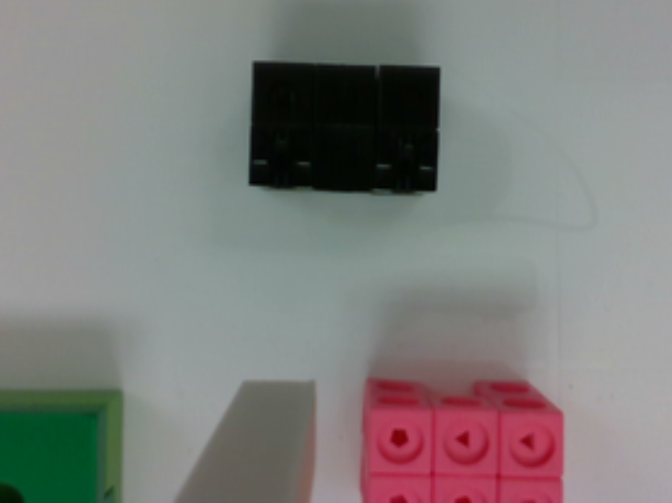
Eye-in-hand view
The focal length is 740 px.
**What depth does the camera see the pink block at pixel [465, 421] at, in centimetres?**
Roughly 23 centimetres.

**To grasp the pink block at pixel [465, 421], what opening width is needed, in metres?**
Roughly 0.02 metres.

